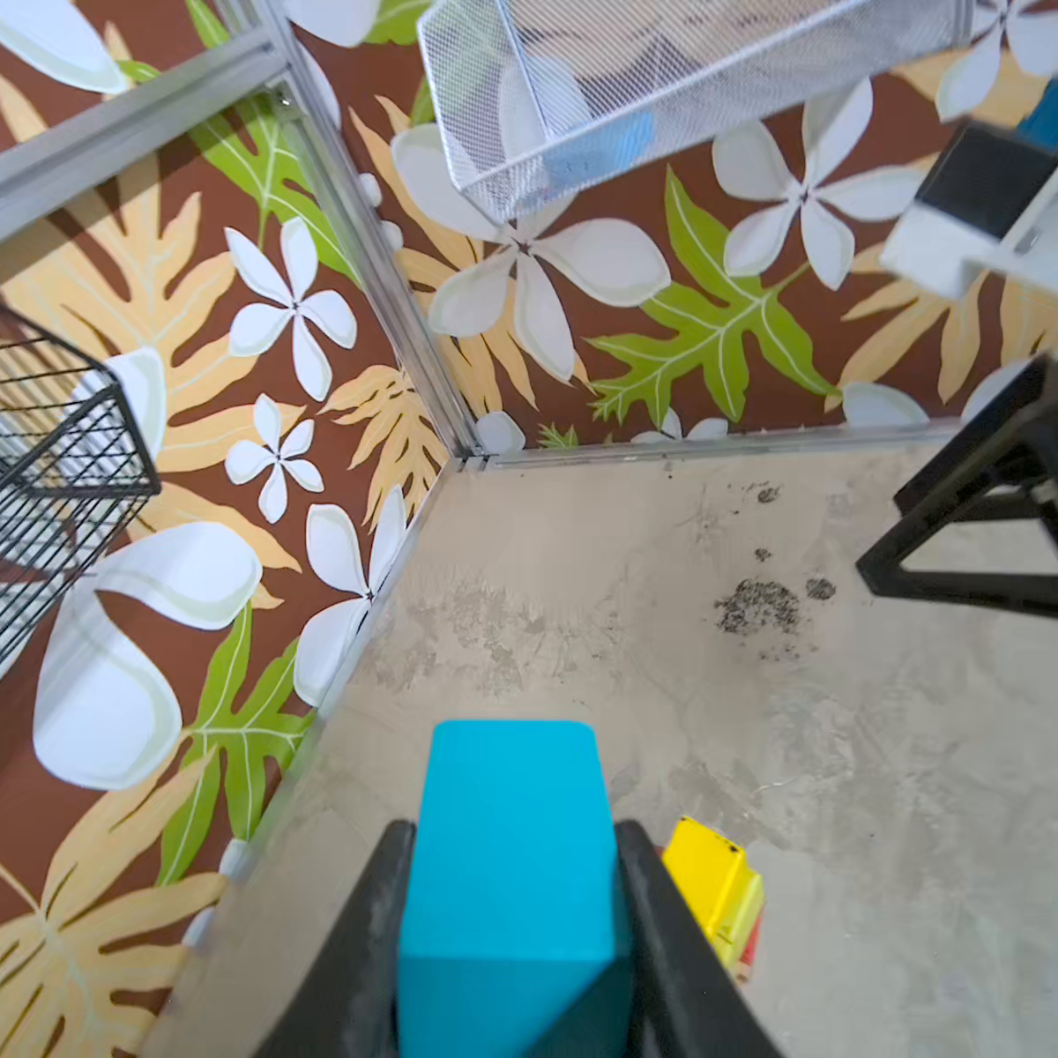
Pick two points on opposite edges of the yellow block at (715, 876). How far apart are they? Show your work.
Physical span ≈ 5.6 cm
Opposite edges: (681, 820), (750, 934)
Span in pixels = √((750 − 681)² + (934 − 820)²) = 133 px
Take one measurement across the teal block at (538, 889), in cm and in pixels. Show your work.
Physical span ≈ 2.8 cm
Opposite edges: (408, 889), (620, 889)
Span in pixels = 620 − 408 = 212 px
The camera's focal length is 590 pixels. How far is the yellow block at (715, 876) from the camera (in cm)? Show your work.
Distance from the camera = focal length × physical span ÷ span in pixels = 590 × 5.6 ÷ 133 = 24.8 cm
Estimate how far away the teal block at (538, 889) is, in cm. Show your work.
Distance from the camera = focal length × physical span ÷ span in pixels = 590 × 2.8 ÷ 212 = 7.8 cm
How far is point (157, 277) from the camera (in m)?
0.42
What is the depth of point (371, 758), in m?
0.47
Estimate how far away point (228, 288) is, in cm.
46.8
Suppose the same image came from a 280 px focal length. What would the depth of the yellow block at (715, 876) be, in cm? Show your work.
Distance from the camera = focal length × physical span ÷ span in pixels = 280 × 5.6 ÷ 133 = 11.8 cm
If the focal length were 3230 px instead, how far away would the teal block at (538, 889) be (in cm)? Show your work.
Distance from the camera = focal length × physical span ÷ span in pixels = 3230 × 2.8 ÷ 212 = 42.7 cm
